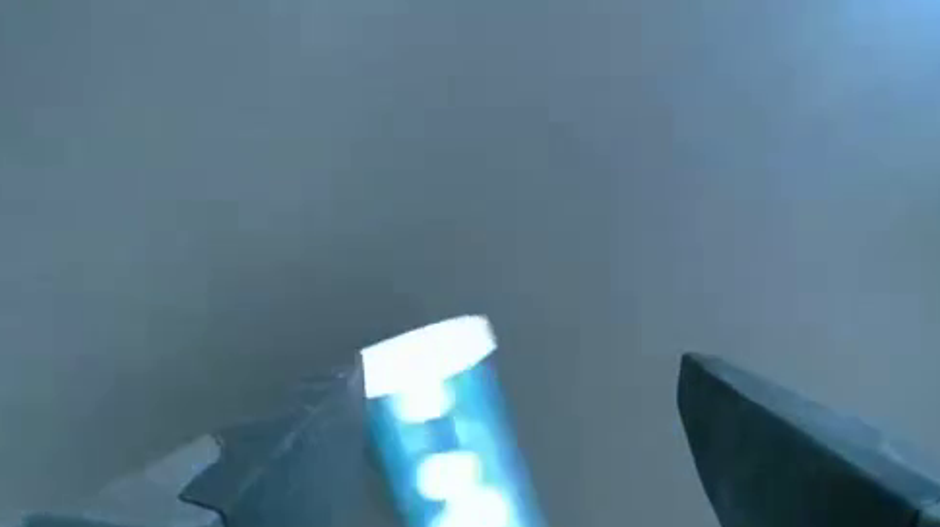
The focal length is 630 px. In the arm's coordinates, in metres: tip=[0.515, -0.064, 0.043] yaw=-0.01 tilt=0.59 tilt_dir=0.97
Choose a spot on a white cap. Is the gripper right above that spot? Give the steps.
White cap: at (431, 351)
Where the gripper would land: (477, 381)
Offset right in the image ≈ -0.010 m
Offset up in the image ≈ 0.006 m
Image right, in the arm's axes = (cos(yaw), sin(yaw)) = (cos(-0.01), sin(-0.01)) = (1.000, -0.010)
Image up, in the arm's axes = (-sin(yaw), cos(yaw)) = (0.010, 1.000)
Move = offset right * image right + offset up * image up = -0.010 * (1.000, -0.010) + 0.006 * (0.010, 1.000) = (-0.010, 0.006) m
New position = tip + move = (0.515, -0.064) + (-0.010, 0.006) = (0.505, -0.058) m
Length of the move = sqrt((-0.010)^2 + 0.006^2) = 0.012 m
Lined up (within 0.02 m)? 0.012 < 0.02, so yes
